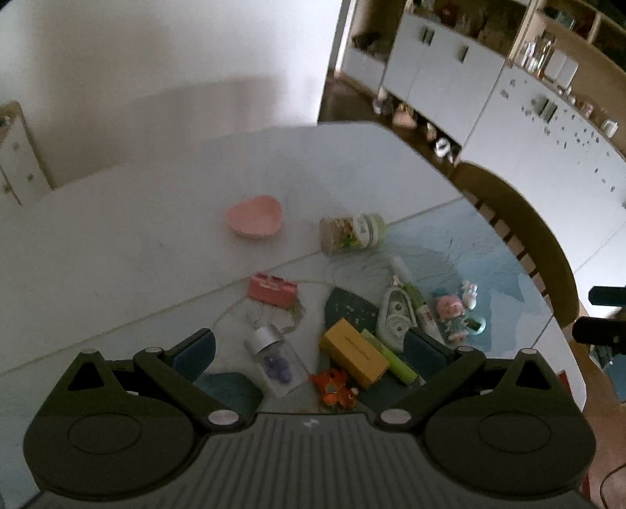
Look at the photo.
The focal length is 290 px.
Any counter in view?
yes
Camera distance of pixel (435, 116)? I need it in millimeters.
1962 mm
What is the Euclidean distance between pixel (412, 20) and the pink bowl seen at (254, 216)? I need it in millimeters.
2428 mm
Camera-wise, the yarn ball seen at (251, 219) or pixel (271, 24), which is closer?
not in this picture
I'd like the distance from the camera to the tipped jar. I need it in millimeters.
353 mm
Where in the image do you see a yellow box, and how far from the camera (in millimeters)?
(354, 352), 277 mm
